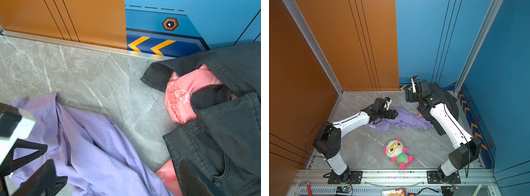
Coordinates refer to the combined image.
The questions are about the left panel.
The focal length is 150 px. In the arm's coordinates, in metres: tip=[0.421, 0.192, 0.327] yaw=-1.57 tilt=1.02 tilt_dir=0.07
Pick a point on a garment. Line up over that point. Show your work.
Garment: pixel (183, 93)
Going straight down, the gripper lands at: (129, 174)
Gap right in the picture: about 0.139 m
Gap up in the picture: about 0.159 m
Picture right, in the arm's axes = (cos(yaw), sin(yaw)) = (cos(-1.57), sin(-1.57)) = (0.001, -1.000)
Picture up, in the arm's axes = (-sin(yaw), cos(yaw)) = (1.000, 0.001)
Move = gap right * picture right + gap up * picture up = 0.139 * (0.001, -1.000) + 0.159 * (1.000, 0.001) = (0.159, -0.139) m
Goal = tip + move = (0.421, 0.192) + (0.159, -0.139) = (0.580, 0.053) m
Distance to move = sqrt(0.159^2 + (-0.139)^2) = 0.211 m
Lined up before the move (within 0.02 m)? 0.211 >= 0.02, so no
